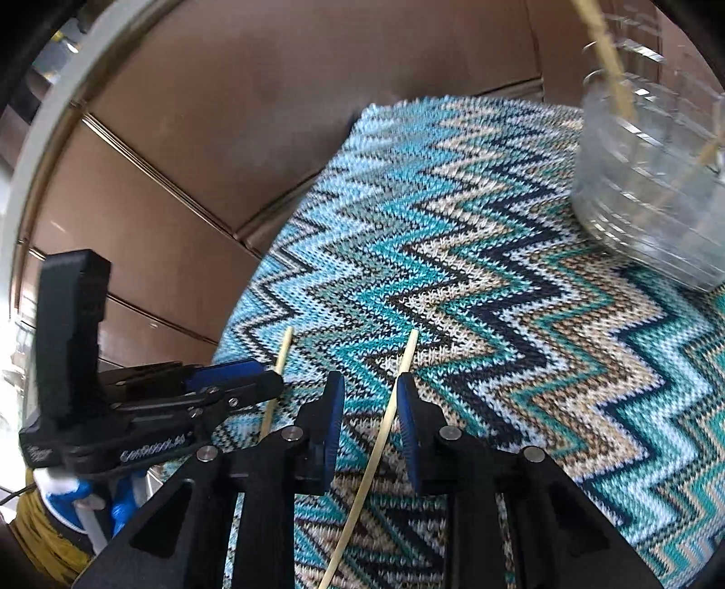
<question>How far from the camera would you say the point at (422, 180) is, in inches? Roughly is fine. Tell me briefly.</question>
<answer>From where the picture was taken, the point at (422, 180) is about 8in away.</answer>
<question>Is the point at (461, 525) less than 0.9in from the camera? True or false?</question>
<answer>False.</answer>
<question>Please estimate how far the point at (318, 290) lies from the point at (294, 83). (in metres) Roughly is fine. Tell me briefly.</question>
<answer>The segment joining the point at (318, 290) and the point at (294, 83) has a length of 0.24m.</answer>
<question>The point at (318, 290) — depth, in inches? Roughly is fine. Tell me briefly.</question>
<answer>The estimated depth of the point at (318, 290) from the camera is 8in.</answer>
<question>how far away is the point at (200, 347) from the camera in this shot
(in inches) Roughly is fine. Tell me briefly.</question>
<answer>Seen from the camera, the point at (200, 347) lies at a depth of 22in.</answer>
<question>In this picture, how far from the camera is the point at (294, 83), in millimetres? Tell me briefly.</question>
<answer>The distance from the camera to the point at (294, 83) is 226mm.</answer>
